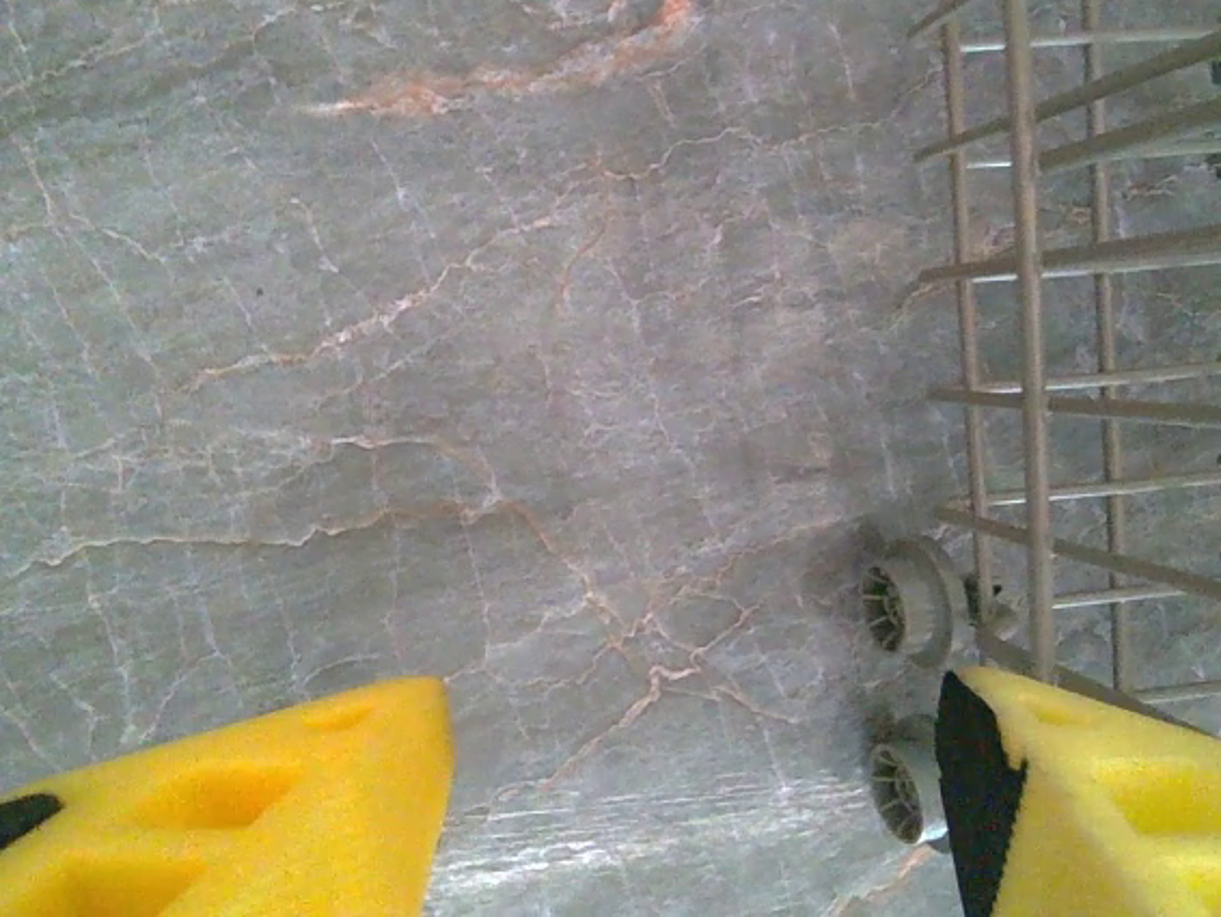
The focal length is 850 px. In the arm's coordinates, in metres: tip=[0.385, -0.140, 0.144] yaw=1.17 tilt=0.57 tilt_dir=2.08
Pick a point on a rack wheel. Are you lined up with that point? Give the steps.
Rack wheel: pixel (913, 587)
Where the gripper would land: (509, 534)
Gap right in the image ~ 0.101 m
Gap up in the image ~ -0.017 m
Image right, in the arm's axes = (cos(yaw), sin(yaw)) = (cos(1.17), sin(1.17)) = (0.390, 0.921)
Image up, in the arm's axes = (-sin(yaw), cos(yaw)) = (-0.921, 0.390)
Move = gap right * image right + gap up * image up = 0.101 * (0.390, 0.921) + (-0.017) * (-0.921, 0.390) = (0.055, 0.086) m
Goal = tip + move = (0.385, -0.140) + (0.055, 0.086) = (0.440, -0.054) m
Distance to move = sqrt(0.055**2 + 0.086**2) = 0.102 m
Lined up (within 0.02 m)? 0.102 >= 0.02, so no
